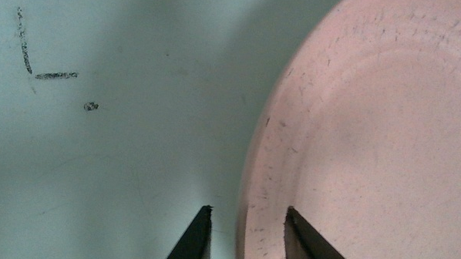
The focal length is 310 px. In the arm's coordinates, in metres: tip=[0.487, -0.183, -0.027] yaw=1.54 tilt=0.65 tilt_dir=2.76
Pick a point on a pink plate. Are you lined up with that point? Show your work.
Pink plate: at (355, 146)
Spot straight below the gripper: (206, 196)
Offset right in the picture ≈ 0.069 m
Offset up in the picture ≈ 0.025 m
Picture right, in the arm's axes = (cos(yaw), sin(yaw)) = (cos(1.54), sin(1.54)) = (0.031, 1.000)
Picture up, in the arm's axes = (-sin(yaw), cos(yaw)) = (-1.000, 0.031)
Move = offset right × picture right + offset up × picture up = 0.069 × (0.031, 1.000) + 0.025 × (-1.000, 0.031) = (-0.023, 0.070) m
Goal = tip + move = (0.487, -0.183) + (-0.023, 0.070) = (0.464, -0.113) m
Distance to move = √((-0.023)² + 0.070²) = 0.074 m
Lined up (within 0.02 m)? 0.074 ≥ 0.02, so no
